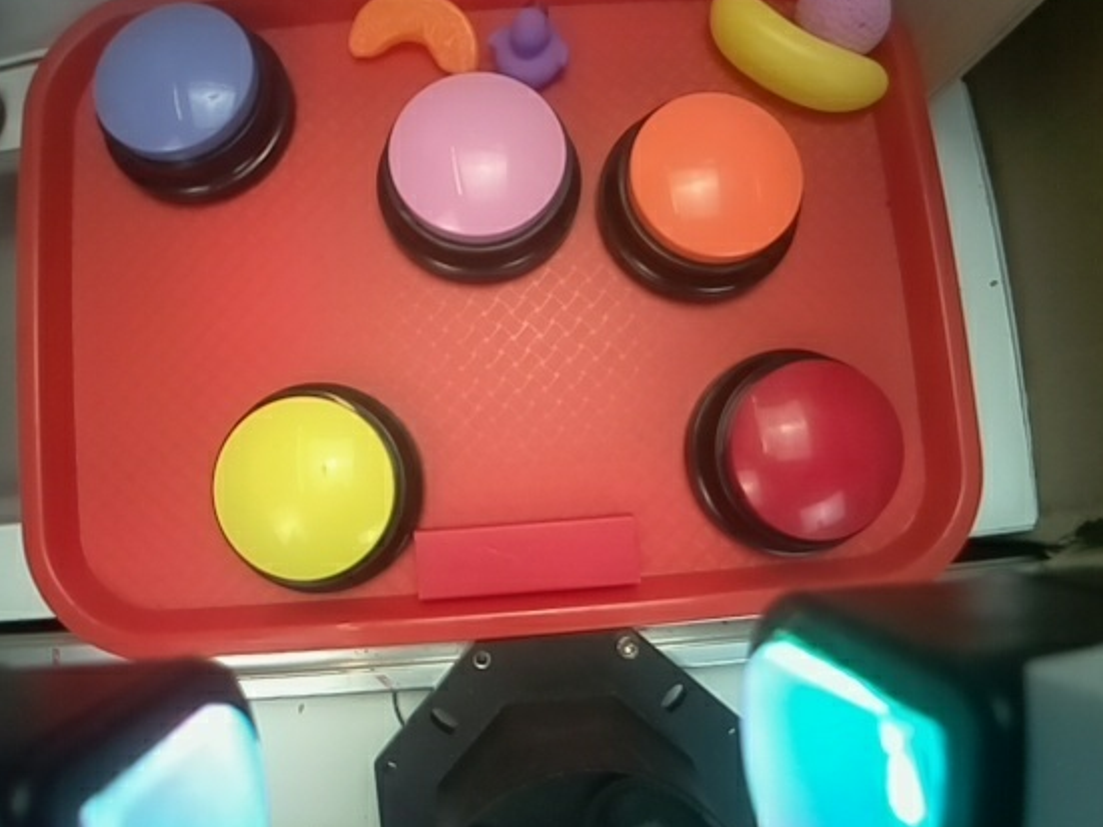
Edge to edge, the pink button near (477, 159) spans 7.3 cm.
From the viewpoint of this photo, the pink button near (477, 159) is 25.5 cm away.
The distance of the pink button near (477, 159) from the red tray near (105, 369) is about 18.4 cm.
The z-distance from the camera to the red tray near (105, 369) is 28.1 cm.
